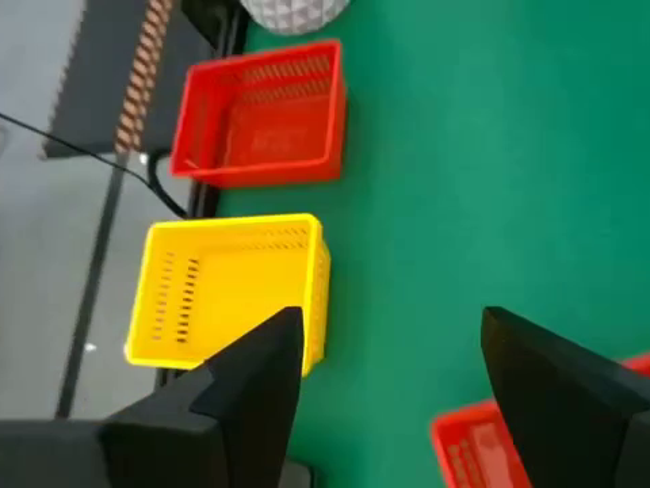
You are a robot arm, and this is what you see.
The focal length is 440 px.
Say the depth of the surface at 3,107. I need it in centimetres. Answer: It's 211.1 centimetres away.
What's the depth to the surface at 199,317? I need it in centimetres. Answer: About 38.7 centimetres from the camera.
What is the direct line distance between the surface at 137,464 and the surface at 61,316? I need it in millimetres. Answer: About 1854 millimetres apart.
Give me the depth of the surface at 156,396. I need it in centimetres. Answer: Close to 6.6 centimetres.
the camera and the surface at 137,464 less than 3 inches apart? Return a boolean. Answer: True
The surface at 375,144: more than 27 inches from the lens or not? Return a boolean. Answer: False
